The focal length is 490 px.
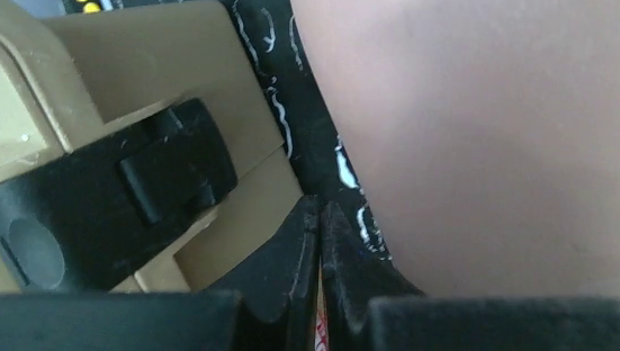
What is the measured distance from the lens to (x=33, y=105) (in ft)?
0.543

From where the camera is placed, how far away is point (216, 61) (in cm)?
28.2

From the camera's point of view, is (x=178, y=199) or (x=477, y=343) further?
(x=178, y=199)

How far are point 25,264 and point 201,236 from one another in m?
0.078

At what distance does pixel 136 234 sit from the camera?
0.188 m

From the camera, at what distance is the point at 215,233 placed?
236 mm

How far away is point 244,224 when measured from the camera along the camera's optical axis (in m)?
0.264

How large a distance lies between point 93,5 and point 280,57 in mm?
163

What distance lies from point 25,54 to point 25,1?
262mm

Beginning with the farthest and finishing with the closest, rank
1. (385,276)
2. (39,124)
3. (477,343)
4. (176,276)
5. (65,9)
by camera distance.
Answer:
(65,9), (176,276), (39,124), (385,276), (477,343)

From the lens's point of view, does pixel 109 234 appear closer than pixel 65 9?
Yes

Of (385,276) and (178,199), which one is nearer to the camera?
(385,276)

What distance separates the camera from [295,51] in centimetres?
31.1

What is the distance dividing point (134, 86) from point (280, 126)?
13.1cm

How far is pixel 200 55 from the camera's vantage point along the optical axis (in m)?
0.271

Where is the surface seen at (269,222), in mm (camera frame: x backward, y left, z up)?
(-290, 24, -27)

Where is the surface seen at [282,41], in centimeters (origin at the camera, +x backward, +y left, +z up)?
(-31.2, 1.7, 8.7)

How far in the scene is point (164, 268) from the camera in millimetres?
196

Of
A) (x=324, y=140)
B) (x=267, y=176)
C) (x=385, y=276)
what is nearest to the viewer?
(x=385, y=276)

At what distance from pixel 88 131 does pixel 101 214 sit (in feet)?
0.101

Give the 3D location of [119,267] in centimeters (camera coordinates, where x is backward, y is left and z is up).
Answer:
(-18.0, 6.9, -3.3)

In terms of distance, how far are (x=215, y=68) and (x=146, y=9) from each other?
0.047 meters

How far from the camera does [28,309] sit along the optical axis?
3.4 cm
